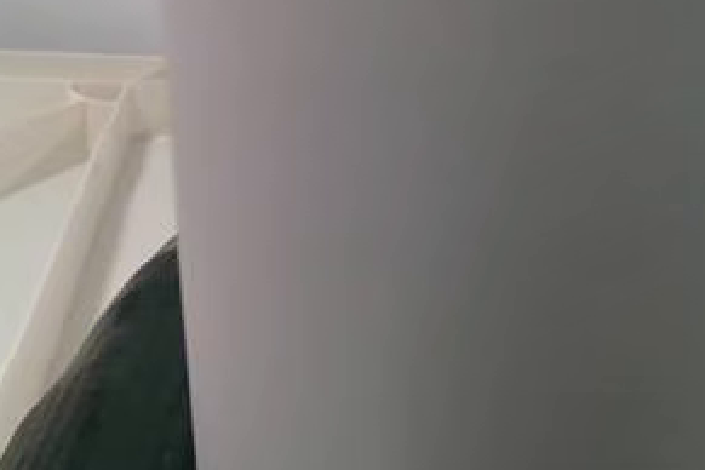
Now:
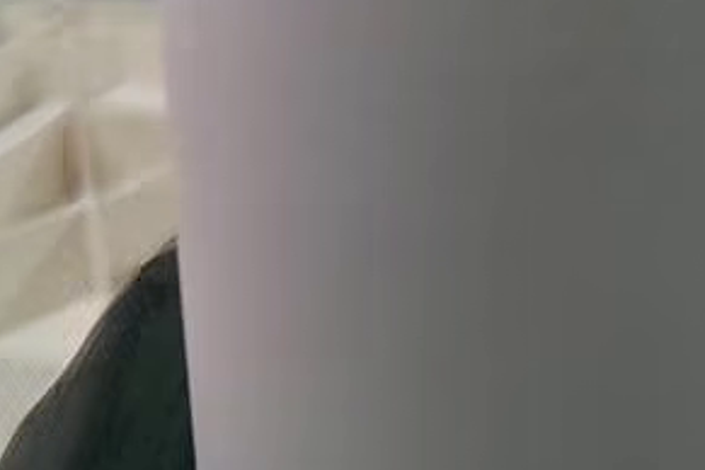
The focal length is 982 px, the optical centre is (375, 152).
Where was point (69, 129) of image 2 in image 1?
out of view
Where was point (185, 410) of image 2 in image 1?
on the gripper
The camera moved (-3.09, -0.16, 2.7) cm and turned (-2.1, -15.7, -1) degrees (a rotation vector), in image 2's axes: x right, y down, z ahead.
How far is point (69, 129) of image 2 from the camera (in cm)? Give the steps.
Same point in image 1: out of view, so can't triangulate
Depth ≈ 43.4 cm
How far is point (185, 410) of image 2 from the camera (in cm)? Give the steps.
Same point in image 1: it moves with the camera, so can't triangulate
Depth ≈ 6.3 cm
